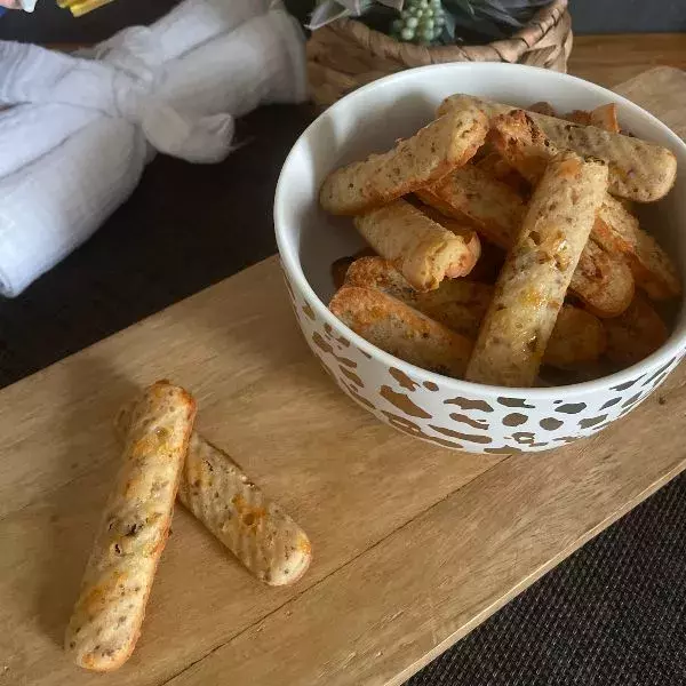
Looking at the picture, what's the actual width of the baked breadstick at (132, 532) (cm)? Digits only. 2.2
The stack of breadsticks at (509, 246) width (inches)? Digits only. 4.7
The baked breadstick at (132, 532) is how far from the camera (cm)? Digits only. 41.1
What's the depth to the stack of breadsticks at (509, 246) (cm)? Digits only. 43.2
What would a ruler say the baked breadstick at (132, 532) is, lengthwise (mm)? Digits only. 97
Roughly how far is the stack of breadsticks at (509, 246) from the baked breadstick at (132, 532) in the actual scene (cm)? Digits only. 16.0
